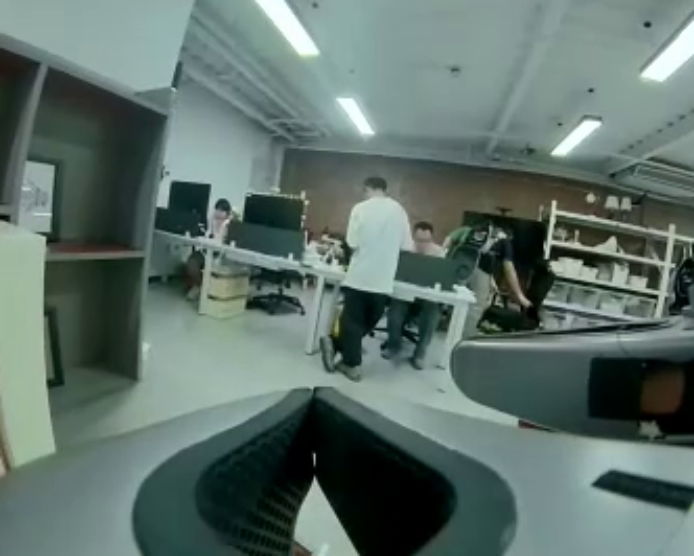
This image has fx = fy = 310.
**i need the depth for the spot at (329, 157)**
The spot at (329, 157) sits about 501.1 centimetres away.

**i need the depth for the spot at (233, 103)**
About 371.4 centimetres from the camera.

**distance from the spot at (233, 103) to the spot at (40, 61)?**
The distance is about 421.6 centimetres.

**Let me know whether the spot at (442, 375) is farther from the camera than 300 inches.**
no

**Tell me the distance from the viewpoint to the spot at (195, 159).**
Close to 347.6 centimetres.

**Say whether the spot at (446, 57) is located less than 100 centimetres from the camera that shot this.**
no

